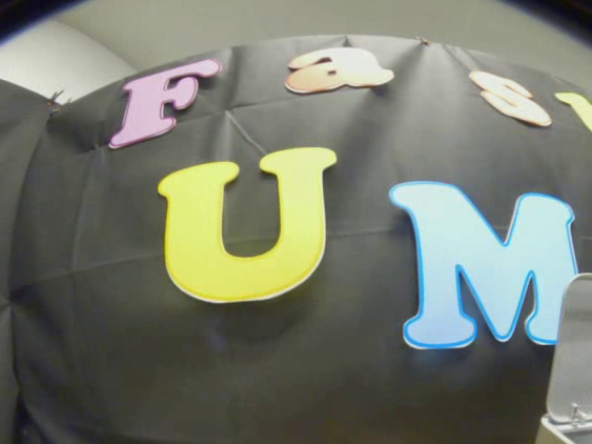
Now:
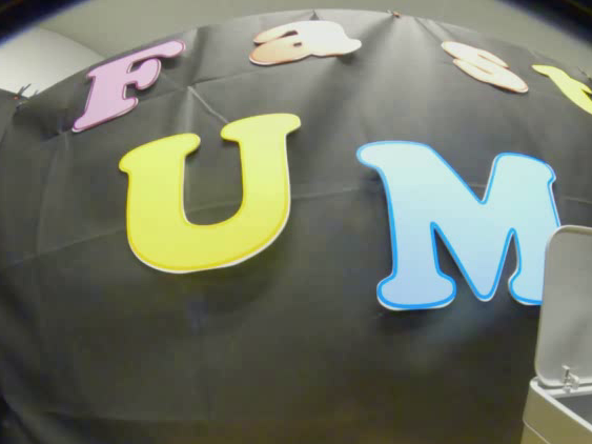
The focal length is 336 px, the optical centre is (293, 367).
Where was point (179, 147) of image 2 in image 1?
[218, 176]
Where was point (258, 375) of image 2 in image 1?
[284, 403]
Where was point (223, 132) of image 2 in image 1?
[261, 163]
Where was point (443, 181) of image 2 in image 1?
[469, 223]
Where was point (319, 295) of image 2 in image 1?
[347, 329]
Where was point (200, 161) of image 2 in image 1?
[238, 191]
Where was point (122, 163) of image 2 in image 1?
[161, 187]
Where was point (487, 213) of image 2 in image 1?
[508, 255]
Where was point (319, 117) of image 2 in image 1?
[353, 151]
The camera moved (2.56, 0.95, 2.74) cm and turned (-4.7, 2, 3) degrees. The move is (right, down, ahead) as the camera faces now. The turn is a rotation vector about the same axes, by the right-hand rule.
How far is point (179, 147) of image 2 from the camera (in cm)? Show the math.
Same point in image 1: (218, 176)
Lens distortion: too large to triangulate
Depth by eye ≈ 46.8 cm
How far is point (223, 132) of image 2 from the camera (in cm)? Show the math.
Same point in image 1: (261, 163)
Lens distortion: too large to triangulate
Depth by eye ≈ 45.9 cm
